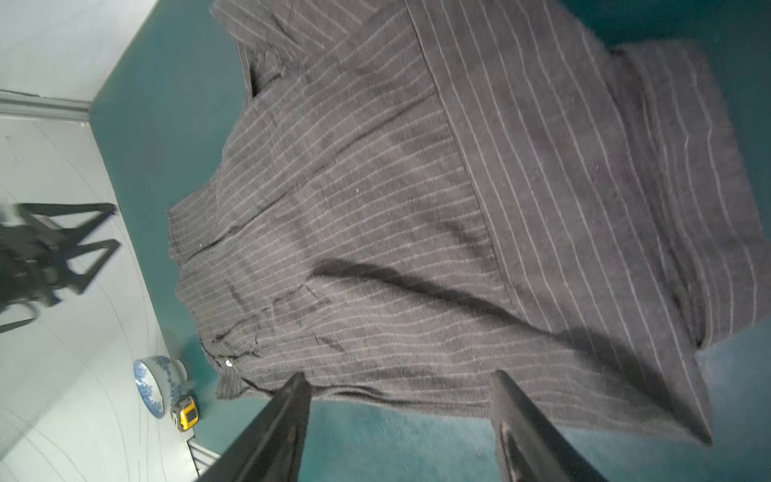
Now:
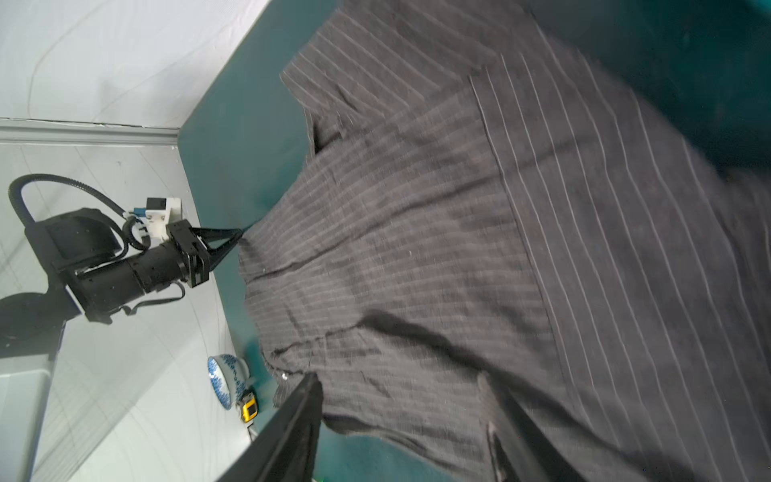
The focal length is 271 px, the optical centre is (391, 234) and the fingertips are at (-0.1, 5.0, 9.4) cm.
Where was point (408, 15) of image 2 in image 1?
out of view
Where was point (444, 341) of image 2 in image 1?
[393, 273]
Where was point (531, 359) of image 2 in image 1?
[472, 266]
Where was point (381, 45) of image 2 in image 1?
out of view
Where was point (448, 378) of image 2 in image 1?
[398, 306]
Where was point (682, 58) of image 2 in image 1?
out of view
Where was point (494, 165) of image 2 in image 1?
[430, 83]
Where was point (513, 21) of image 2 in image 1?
out of view
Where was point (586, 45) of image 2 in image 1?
out of view
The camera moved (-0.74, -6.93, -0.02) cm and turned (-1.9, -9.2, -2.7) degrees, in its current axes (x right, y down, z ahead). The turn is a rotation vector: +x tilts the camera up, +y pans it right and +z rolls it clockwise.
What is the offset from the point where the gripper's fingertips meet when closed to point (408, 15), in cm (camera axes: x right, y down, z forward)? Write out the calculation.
Match in image 1: out of view, so can't triangulate
Depth by eye ≈ 21.2 cm
Right of the camera ≈ 1.3 cm
Down from the camera ≈ -16.1 cm
Offset = (right, down, depth) - fingertips = (1.3, -16.1, 21.2) - (-0.1, 5.0, 9.4) = (1.4, -21.1, 11.8) cm
Between the fingers? no
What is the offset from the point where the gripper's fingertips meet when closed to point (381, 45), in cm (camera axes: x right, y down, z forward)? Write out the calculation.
Match in image 1: out of view, so can't triangulate
Depth by eye ≈ 23.4 cm
Right of the camera ≈ -0.9 cm
Down from the camera ≈ -15.3 cm
Offset = (right, down, depth) - fingertips = (-0.9, -15.3, 23.4) - (-0.1, 5.0, 9.4) = (-0.8, -20.3, 14.0) cm
Between the fingers? no
